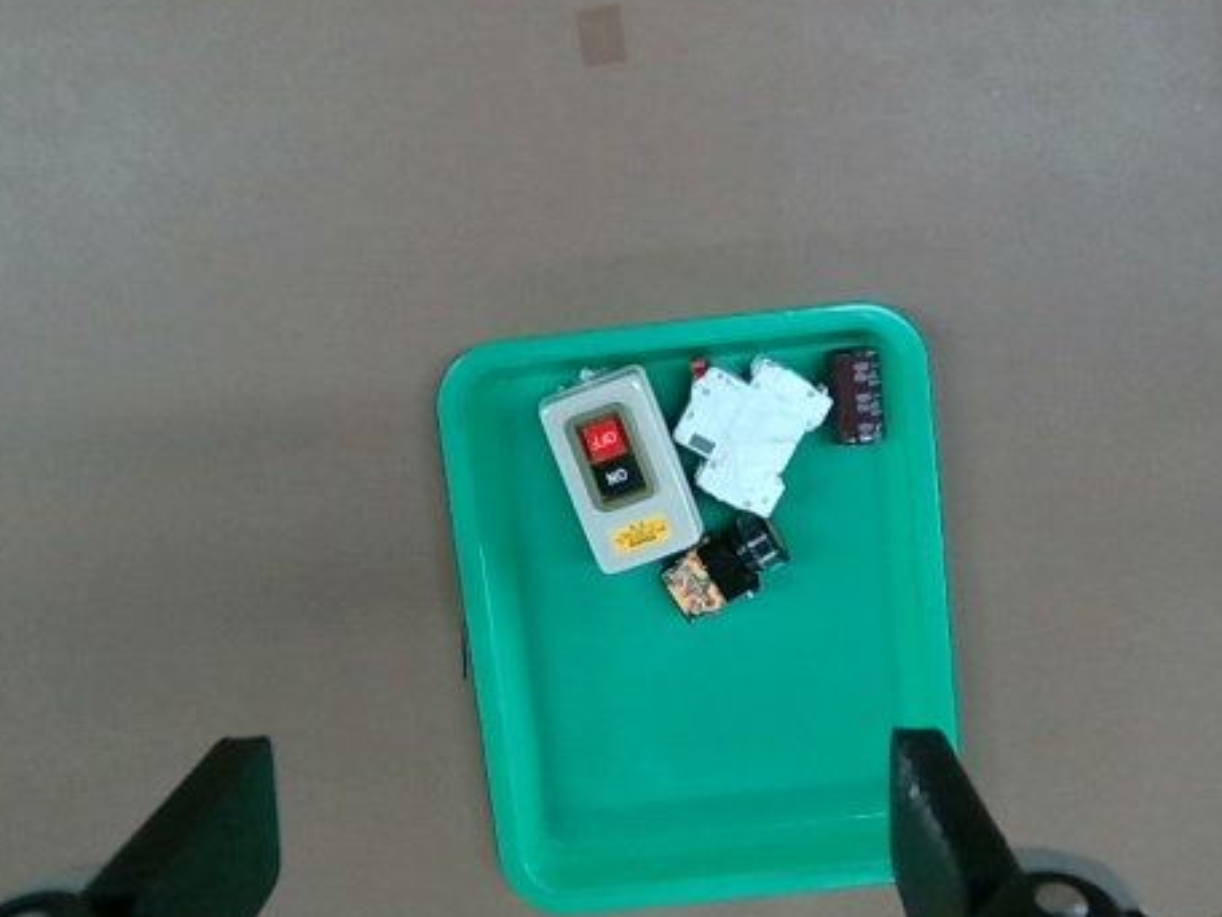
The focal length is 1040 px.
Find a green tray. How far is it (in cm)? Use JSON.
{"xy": [673, 762], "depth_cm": 60.9}
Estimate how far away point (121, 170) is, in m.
0.57
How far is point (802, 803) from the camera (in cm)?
61.0
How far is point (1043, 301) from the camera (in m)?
0.58
